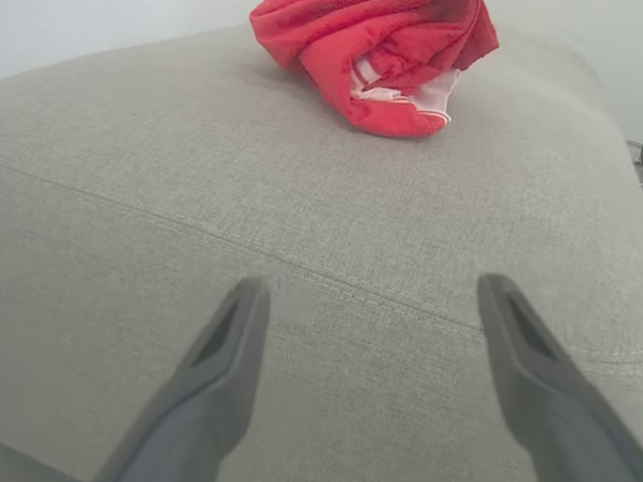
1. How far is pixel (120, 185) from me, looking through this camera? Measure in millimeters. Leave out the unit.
319
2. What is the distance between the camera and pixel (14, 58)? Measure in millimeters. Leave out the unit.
596
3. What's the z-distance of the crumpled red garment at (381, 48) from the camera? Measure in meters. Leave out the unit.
0.380
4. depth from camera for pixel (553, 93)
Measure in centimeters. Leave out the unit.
54.7
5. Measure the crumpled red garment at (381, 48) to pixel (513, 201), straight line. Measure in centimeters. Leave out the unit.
15.2
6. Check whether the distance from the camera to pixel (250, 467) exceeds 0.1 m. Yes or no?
yes
